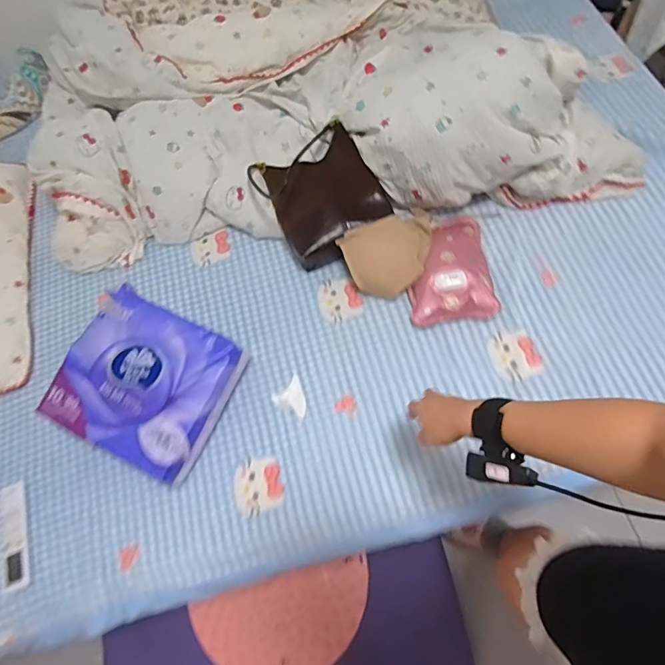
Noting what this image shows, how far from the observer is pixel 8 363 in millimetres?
987

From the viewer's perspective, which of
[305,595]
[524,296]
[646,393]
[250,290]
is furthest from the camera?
[305,595]

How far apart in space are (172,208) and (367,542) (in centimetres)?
81.6

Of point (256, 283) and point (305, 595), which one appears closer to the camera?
point (256, 283)

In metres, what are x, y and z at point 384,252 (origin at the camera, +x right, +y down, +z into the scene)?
(0.104, -0.162, 0.937)

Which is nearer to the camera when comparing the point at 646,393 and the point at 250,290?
the point at 646,393

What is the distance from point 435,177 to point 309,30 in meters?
0.503

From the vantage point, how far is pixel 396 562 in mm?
1158

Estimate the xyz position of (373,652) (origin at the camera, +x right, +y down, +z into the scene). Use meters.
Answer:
(0.098, 0.761, 1.104)

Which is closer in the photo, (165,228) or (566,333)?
(566,333)

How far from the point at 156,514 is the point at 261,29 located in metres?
1.083

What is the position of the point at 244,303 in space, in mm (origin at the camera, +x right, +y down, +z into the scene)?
(-192, -64, 1017)

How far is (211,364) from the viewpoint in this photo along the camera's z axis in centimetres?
82.8

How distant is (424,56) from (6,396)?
3.586ft

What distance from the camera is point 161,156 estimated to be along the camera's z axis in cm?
104.1

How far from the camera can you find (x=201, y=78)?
108.8cm

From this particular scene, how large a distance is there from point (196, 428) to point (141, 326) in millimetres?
211

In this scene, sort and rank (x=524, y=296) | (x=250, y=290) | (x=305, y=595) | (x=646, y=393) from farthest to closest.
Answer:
(x=305, y=595) > (x=250, y=290) > (x=524, y=296) > (x=646, y=393)

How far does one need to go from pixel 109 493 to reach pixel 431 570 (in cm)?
76.7

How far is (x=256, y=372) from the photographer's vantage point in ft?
3.080

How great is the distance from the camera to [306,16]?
1.084 meters

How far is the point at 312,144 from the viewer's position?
40.48 inches

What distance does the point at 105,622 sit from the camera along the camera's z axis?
784 mm
